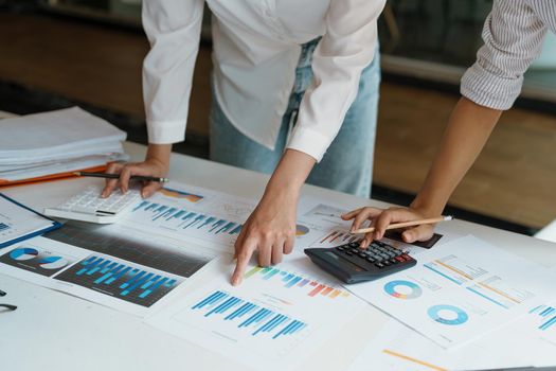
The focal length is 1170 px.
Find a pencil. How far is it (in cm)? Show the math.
Position in the image: (405, 224)
Opposite edges: (351, 232), (451, 217)
Apparent size = √((451 − 351)² + (232 − 217)²) = 101 px
True size ≈ 15.5 cm
Depth = focal length × true size ÷ apparent size = 1170 × 15.5 ÷ 101 = 179.6 cm
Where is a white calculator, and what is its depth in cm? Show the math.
Position in the image: (95, 206)
Opposite edges: (45, 212), (140, 199)
Apparent size = √((140 − 45)² + (212 − 199)²) = 96 px
True size ≈ 15.3 cm
Depth = focal length × true size ÷ apparent size = 1170 × 15.3 ÷ 96 = 186.5 cm
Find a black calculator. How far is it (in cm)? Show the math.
Position in the image: (361, 261)
Opposite edges: (310, 259), (416, 262)
Apparent size = √((416 − 310)² + (262 − 259)²) = 106 px
True size ≈ 15.4 cm
Depth = focal length × true size ÷ apparent size = 1170 × 15.4 ÷ 106 = 170.0 cm
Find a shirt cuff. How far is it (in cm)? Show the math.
Position in the image: (489, 88)
Opposite edges: (462, 81), (518, 95)
Apparent size = √((518 − 462)² + (95 − 81)²) = 58 px
True size ≈ 9.2 cm
Depth = focal length × true size ÷ apparent size = 1170 × 9.2 ÷ 58 = 185.6 cm
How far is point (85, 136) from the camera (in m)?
2.104
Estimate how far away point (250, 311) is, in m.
1.602
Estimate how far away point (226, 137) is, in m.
2.346
